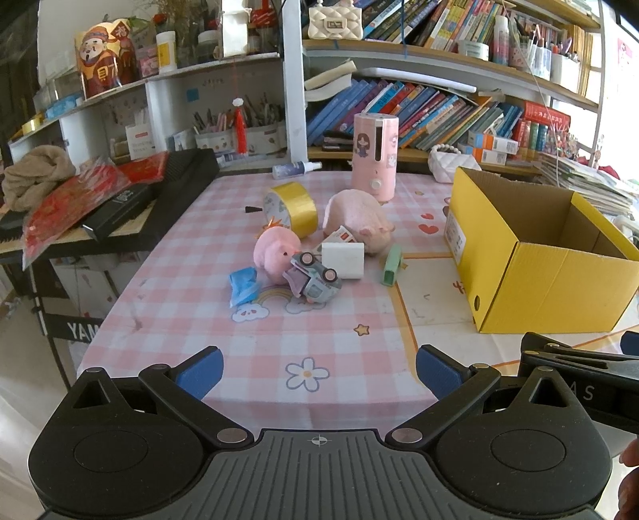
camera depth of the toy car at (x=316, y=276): 31.0 centimetres
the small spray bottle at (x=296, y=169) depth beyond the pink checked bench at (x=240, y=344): 36.5 centimetres
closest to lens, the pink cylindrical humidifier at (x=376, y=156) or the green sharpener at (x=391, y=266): the green sharpener
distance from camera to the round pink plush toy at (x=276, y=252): 34.5 centimetres
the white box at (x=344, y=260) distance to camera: 34.8 centimetres
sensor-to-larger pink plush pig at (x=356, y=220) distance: 37.9 centimetres
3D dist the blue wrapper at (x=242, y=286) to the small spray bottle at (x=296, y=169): 41.4 centimetres
